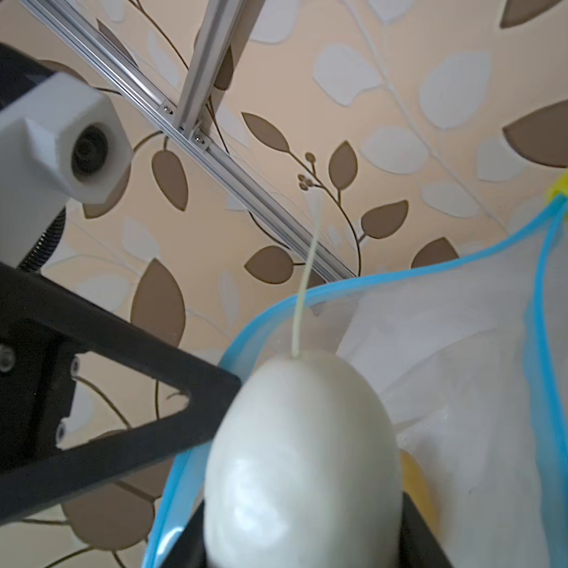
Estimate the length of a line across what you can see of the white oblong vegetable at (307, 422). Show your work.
Actual span ≈ 3.7 cm
Edge pixels: (222, 422), (390, 422)
Apparent span = 390 − 222 = 168 px
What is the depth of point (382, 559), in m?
0.072
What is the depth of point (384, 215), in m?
0.556
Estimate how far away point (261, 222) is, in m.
0.676
